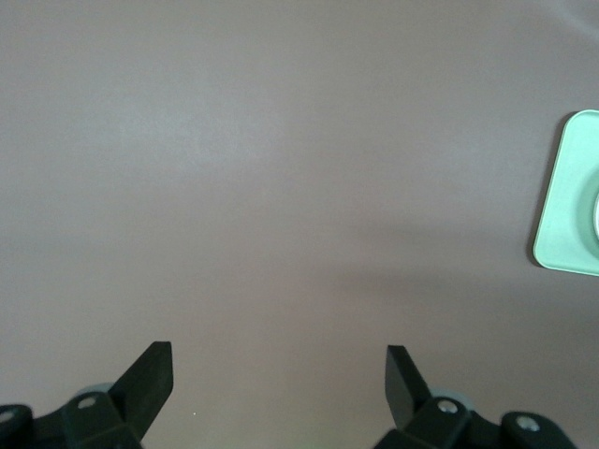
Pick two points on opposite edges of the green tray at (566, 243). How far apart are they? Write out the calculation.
Real size ≈ 24.6 cm
Opposite edges: (566, 125), (566, 270)
Size in pixels = 270 - 125 = 145 px
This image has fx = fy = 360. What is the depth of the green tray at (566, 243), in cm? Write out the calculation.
Depth = focal length × real size / size in pixels = 360 × 24.6 / 145 = 61.1 cm
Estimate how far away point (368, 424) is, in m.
0.672
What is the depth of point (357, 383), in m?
0.661
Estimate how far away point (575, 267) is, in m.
0.623
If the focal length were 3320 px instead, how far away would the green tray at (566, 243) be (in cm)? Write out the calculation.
Depth = focal length × real size / size in pixels = 3320 × 24.6 / 145 = 563.3 cm
